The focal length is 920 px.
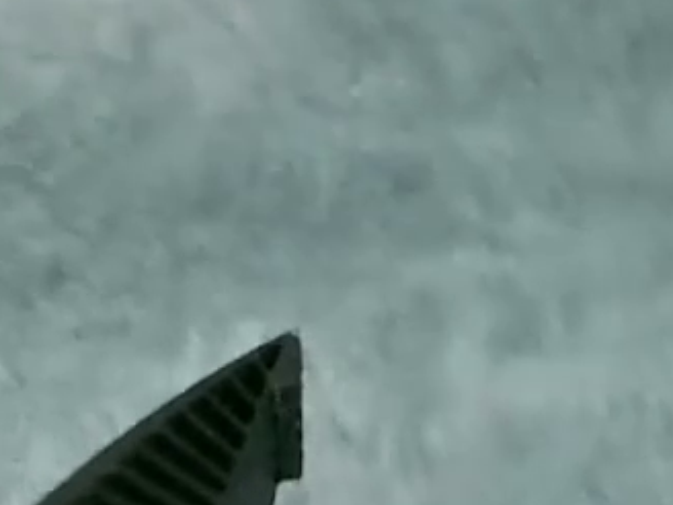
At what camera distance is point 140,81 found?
17.1 centimetres

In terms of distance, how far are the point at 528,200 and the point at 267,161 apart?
4.8cm

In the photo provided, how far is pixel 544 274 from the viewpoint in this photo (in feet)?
0.547

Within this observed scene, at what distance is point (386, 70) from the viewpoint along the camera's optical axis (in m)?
0.166

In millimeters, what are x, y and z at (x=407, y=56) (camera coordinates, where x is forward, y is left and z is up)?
(166, -13, 35)

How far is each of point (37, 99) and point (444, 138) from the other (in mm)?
76

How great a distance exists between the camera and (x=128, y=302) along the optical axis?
17.5 centimetres

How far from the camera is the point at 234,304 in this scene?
0.568 ft

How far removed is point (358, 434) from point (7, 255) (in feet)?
0.244

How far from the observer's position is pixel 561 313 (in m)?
0.167

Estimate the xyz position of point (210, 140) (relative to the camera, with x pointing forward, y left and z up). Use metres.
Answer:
(0.171, 0.023, 0.021)

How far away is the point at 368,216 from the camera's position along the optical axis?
0.169m

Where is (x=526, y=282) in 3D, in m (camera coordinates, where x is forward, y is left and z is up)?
(0.167, -0.034, -0.005)

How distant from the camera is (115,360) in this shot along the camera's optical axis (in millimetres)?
177

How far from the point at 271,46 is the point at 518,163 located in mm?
49

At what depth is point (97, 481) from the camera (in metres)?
0.097

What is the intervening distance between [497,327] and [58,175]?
8.6 centimetres

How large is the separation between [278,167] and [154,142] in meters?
0.023
